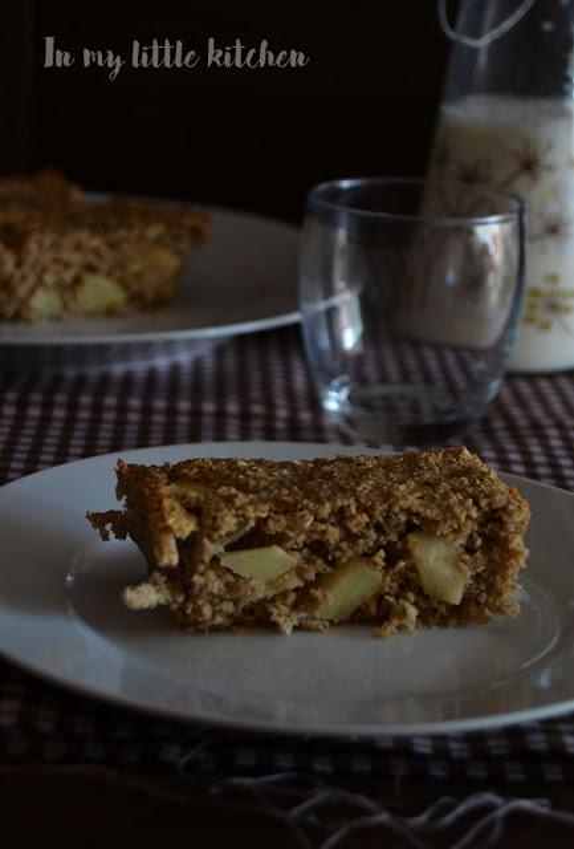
please estimate depth for the baked cake slice located at (322, 540)
21.4 in
Could you tell me how long the baked cake slice located at (322, 540) is in the real world?
4.5 in
Next, the distance between the baked cake slice located at (322, 540) and the clear drinking glass located at (408, 303).
8.8 in
Quick check: width of the clear drinking glass?
3.1 in
Is the breadth of the baked cake slice located at (322, 540) smaller than 3 in? Yes or no?
yes
What's the depth of the clear drinking glass in this frame?
29.6 in
